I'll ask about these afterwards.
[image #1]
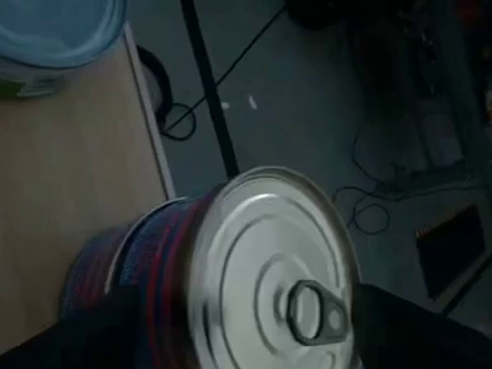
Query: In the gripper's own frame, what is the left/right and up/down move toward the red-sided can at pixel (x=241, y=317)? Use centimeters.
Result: left 0.2 cm, down 0.3 cm
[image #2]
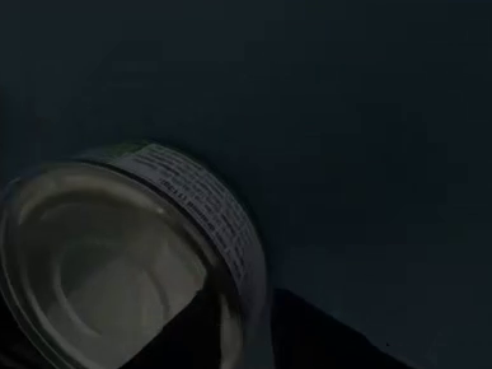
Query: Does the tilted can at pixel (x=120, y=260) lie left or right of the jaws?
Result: left
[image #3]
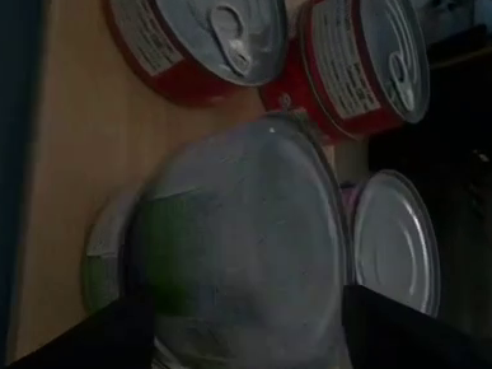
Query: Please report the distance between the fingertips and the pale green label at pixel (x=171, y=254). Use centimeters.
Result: about 2.4 cm
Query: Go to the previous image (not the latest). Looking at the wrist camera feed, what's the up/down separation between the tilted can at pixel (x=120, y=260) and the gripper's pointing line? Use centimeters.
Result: up 1.2 cm
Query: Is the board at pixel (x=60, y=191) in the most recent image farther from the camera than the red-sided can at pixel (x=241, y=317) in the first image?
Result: yes
